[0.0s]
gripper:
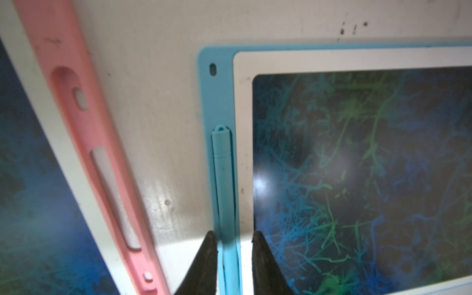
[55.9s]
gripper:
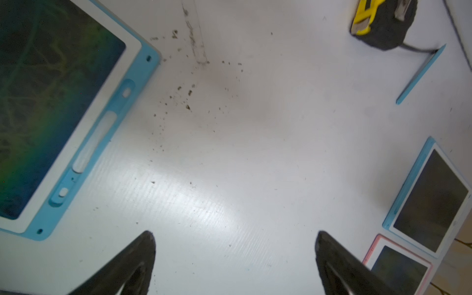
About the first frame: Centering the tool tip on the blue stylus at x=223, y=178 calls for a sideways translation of 0.6 cm to the left.
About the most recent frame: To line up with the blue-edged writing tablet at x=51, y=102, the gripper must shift left.
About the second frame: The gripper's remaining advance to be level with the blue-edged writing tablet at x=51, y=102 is 7.1 cm.
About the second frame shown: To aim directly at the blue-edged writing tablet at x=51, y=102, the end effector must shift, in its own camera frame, up.
